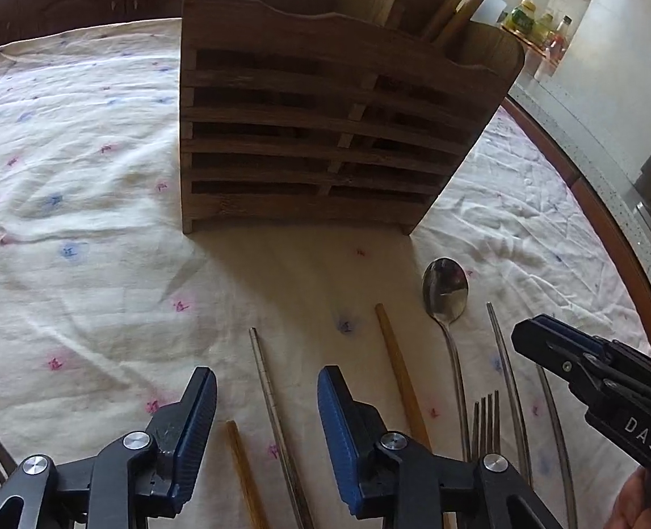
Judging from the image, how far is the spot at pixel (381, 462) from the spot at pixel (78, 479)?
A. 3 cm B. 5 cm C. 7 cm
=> C
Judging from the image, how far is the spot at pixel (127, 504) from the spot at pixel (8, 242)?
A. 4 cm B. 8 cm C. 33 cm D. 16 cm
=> D
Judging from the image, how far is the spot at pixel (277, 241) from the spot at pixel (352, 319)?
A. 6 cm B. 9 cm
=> A
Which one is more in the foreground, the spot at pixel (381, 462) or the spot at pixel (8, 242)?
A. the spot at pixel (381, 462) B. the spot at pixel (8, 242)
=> A
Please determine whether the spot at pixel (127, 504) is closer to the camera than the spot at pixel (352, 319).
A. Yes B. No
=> A
